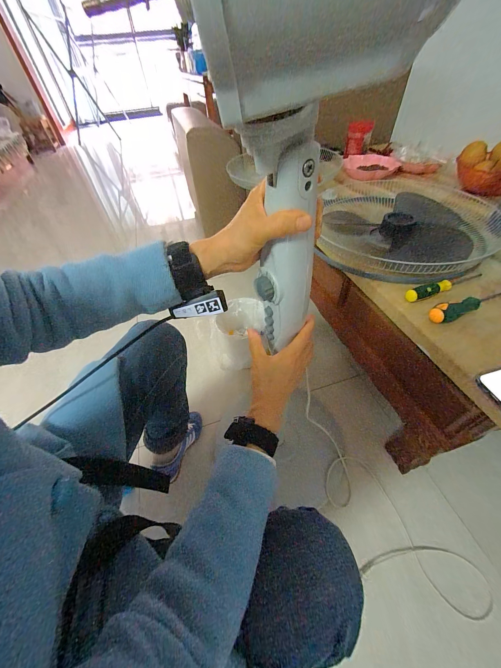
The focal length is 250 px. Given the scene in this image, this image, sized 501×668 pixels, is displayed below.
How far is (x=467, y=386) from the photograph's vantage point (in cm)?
40.0

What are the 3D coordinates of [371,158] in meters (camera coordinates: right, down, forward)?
(0.494, -0.717, 1.027)

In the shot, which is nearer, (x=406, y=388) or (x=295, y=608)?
(x=295, y=608)

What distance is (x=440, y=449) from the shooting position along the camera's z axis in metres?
0.543

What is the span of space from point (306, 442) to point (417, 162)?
1.090 meters

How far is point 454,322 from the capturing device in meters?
0.465

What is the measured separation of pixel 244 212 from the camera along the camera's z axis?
266 mm

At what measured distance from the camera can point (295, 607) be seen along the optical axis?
0.783 ft

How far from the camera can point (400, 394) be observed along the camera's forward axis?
0.623 metres

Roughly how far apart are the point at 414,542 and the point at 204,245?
0.831 m

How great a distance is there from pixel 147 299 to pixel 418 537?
0.830m

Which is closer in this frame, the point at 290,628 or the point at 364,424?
the point at 290,628

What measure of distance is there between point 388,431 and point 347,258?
55.4 cm

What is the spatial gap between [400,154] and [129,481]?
4.394 ft

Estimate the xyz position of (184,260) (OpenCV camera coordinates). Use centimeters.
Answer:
(-7.3, -8.1, 27.9)

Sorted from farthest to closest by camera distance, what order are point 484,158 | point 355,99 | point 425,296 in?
point 355,99 > point 484,158 > point 425,296

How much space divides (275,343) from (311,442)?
0.505 meters

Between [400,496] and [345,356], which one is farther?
[345,356]

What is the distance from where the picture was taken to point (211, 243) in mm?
275

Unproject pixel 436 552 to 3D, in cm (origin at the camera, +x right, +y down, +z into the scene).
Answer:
(44.4, 52.1, 60.0)

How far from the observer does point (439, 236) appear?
23.20 inches

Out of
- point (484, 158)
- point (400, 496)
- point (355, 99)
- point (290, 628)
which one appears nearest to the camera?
point (290, 628)

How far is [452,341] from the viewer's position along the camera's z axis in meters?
0.438
